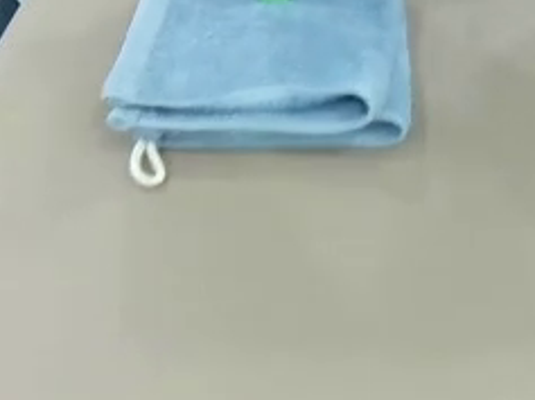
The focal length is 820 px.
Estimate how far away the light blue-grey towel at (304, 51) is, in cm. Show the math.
Physical size ≈ 18.9 cm
Edge pixels: (120, 51), (407, 51)
Size in pixels = 407 - 120 = 287 px
Distance from the camera = focal length * physical size / size in pixels = 820 * 18.9 / 287 = 54.0 cm
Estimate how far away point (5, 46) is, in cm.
54.7
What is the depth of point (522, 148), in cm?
49.6
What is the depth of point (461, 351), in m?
0.411
